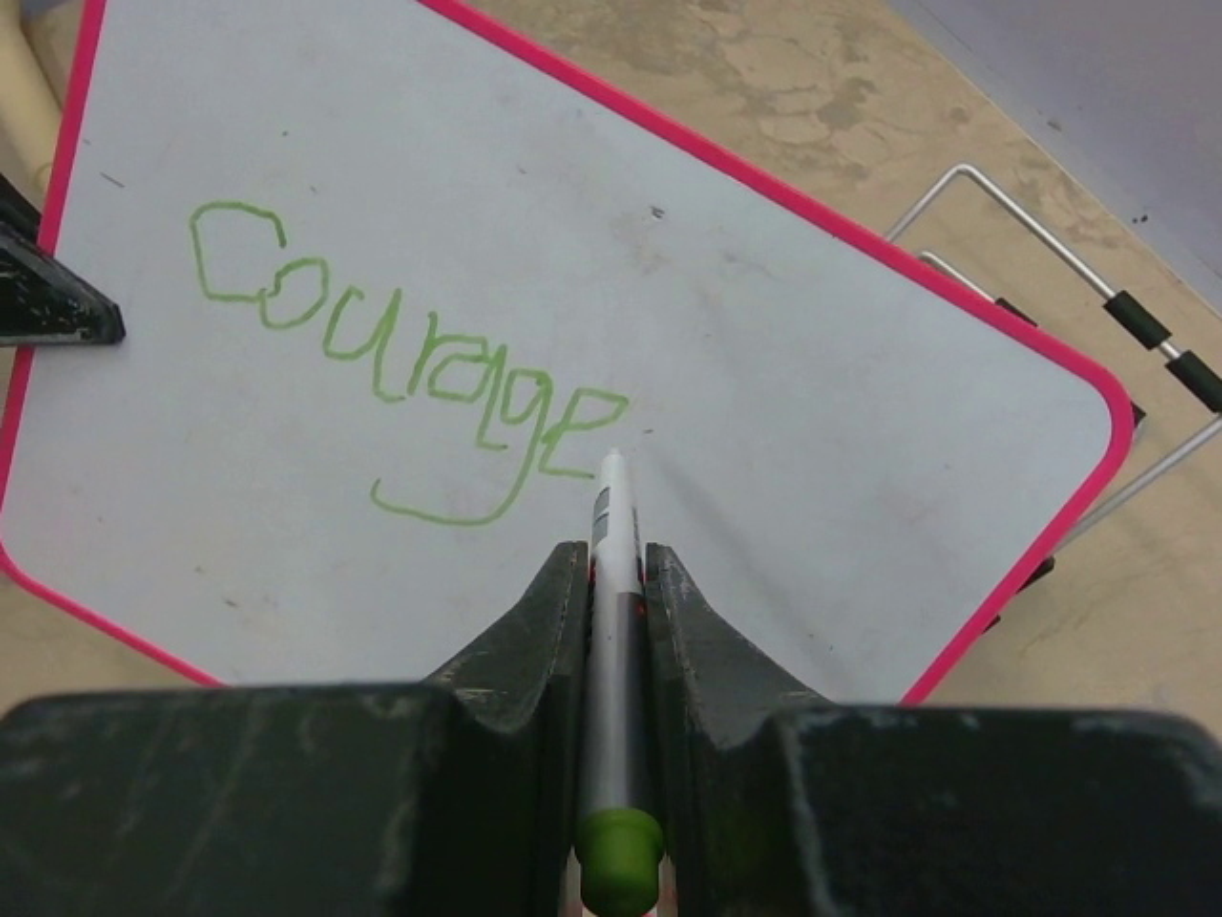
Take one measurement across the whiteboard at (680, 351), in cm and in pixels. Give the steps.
Real span ≈ 32.2 cm
Edges: (127, 336), (1091, 363)
Apparent span = √((1091 - 127)² + (363 - 336)²) = 964 px
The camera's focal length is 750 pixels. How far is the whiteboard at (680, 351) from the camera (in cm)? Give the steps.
Distance = focal length × real span / apparent span = 750 × 32.2 / 964 = 25.1 cm
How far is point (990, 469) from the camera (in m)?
0.235
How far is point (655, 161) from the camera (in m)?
0.222
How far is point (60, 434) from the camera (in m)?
0.283
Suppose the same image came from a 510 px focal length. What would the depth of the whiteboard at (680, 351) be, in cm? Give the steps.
Distance = focal length × real span / apparent span = 510 × 32.2 / 964 = 17.0 cm
